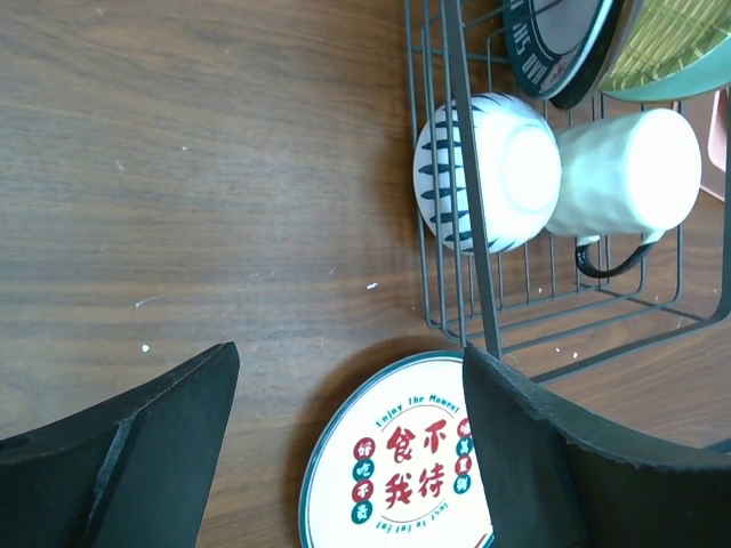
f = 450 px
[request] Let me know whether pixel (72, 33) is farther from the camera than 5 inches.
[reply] yes
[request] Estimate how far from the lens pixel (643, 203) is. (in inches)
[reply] 11.4
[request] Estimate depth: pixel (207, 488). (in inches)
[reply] 4.7
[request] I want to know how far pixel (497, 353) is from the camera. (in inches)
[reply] 9.1
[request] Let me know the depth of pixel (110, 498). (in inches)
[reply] 3.0
